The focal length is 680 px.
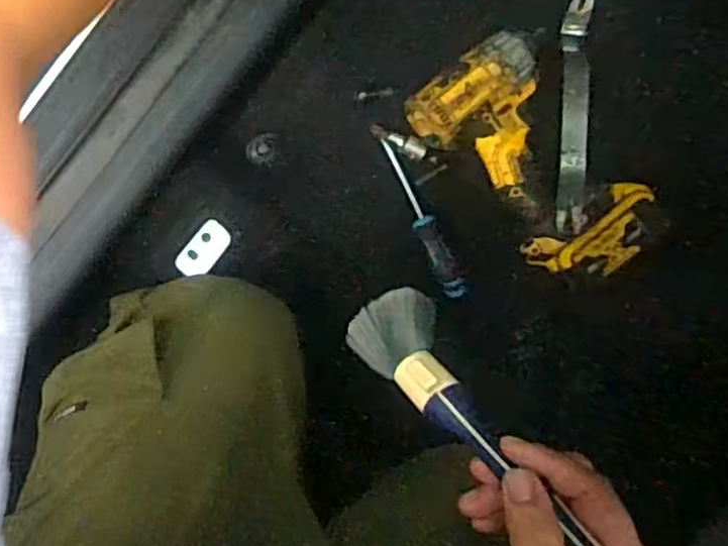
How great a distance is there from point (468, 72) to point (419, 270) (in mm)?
199

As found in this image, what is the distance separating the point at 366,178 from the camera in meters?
0.711

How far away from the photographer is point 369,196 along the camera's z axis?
0.714m

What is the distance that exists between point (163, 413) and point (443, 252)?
358 millimetres

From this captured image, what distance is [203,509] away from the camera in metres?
0.472

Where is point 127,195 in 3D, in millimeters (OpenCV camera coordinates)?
(-203, -67, 556)

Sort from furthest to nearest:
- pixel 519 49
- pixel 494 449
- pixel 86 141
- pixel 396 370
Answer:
pixel 519 49 → pixel 86 141 → pixel 396 370 → pixel 494 449

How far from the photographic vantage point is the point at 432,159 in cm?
71.7

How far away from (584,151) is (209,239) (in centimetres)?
35.8

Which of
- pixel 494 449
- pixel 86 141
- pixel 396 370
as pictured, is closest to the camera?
pixel 494 449

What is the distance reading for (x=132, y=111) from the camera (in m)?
0.546

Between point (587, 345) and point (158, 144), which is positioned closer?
point (158, 144)

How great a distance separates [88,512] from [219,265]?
26.3cm

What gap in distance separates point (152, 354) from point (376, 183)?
31.6 centimetres

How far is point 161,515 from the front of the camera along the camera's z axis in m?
0.456

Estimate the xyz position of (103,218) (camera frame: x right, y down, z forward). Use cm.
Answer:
(-22.2, -4.7, 54.7)

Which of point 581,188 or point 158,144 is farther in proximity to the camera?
point 581,188

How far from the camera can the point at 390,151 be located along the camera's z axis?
707 millimetres

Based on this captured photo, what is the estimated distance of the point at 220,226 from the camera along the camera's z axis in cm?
62.1

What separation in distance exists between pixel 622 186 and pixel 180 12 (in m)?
0.437

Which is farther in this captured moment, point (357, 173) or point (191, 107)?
point (357, 173)

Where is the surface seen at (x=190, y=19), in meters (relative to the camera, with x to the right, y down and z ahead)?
(-0.145, -0.214, 0.547)

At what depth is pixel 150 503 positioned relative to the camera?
1.493 feet
